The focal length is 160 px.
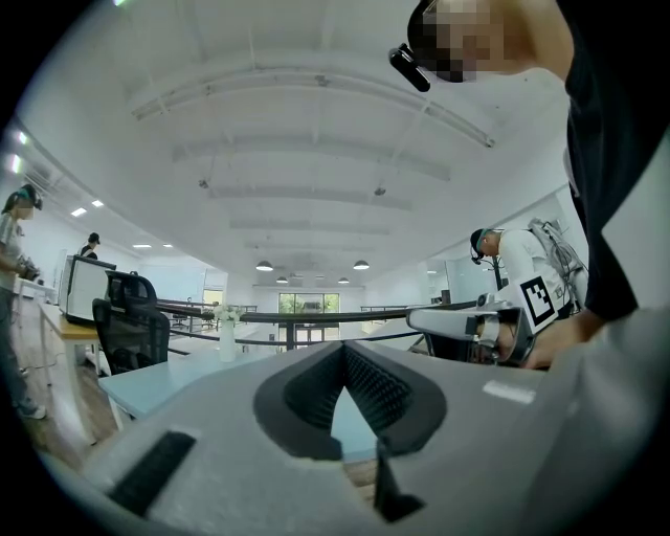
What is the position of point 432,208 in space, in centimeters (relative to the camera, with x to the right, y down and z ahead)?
(242.8, -149.3, 364.1)

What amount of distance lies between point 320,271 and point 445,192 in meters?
5.280

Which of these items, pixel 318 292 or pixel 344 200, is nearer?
pixel 344 200

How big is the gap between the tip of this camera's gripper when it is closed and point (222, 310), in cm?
91.6

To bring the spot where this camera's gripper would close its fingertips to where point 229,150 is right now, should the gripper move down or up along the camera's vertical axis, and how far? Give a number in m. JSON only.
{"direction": "up", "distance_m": 2.160}

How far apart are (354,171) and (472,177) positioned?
250.7 centimetres

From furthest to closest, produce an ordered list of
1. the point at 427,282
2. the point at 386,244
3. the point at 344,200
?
1. the point at 386,244
2. the point at 427,282
3. the point at 344,200

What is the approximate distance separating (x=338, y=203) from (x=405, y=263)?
281.0cm

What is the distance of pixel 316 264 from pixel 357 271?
5.862 feet

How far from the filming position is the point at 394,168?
2.815 metres

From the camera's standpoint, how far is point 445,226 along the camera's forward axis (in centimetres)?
337.8

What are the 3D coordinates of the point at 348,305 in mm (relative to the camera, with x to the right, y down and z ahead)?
(352, 1605, 6358)

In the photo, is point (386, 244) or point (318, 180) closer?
point (318, 180)

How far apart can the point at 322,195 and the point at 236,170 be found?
2.075 metres

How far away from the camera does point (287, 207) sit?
4142mm

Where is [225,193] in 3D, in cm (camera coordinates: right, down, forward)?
(-287.9, -185.0, 328.7)

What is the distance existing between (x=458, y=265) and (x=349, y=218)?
3.825 metres

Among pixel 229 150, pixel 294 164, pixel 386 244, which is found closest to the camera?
pixel 229 150

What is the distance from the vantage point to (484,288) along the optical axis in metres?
3.464

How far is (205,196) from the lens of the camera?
3.063m

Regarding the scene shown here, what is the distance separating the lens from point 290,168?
289.6cm

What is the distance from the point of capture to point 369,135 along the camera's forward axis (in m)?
2.203

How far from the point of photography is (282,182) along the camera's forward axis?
10.838 ft

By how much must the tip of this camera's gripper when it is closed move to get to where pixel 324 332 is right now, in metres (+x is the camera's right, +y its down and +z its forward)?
(-0.772, 3.227, 7.330)

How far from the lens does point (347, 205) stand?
13.568ft

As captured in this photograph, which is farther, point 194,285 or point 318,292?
point 318,292

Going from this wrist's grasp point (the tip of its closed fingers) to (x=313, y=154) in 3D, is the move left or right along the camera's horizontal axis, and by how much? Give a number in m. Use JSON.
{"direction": "left", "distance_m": 0.466}
